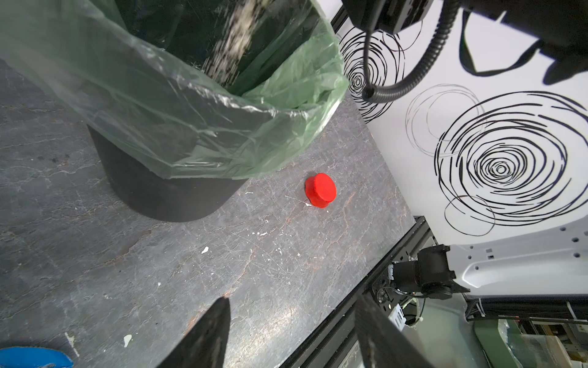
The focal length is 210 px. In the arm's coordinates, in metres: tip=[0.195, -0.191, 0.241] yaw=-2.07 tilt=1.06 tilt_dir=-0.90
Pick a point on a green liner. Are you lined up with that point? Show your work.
Green liner: at (222, 128)
Going straight down, the gripper lands at: (190, 299)
Gap right in the picture ≈ -0.043 m (as if seen from straight overhead; perspective puts the point's pixel right of the landing spot)
Gap up in the picture ≈ 0.078 m
Picture right, in the arm's axes = (cos(yaw), sin(yaw)) = (cos(-2.07), sin(-2.07)) = (-0.479, -0.878)
Picture up, in the arm's axes = (-sin(yaw), cos(yaw)) = (0.878, -0.479)
Move = gap right × picture right + gap up × picture up = -0.043 × (-0.479, -0.878) + 0.078 × (0.878, -0.479) = (0.089, 0.000) m
New position = tip + move = (0.195, -0.191) + (0.089, 0.000) = (0.284, -0.191) m
Length of the move = √(0.089² + 0.000²) = 0.089 m
Lined up (within 0.02 m)? 0.089 ≥ 0.02, so no
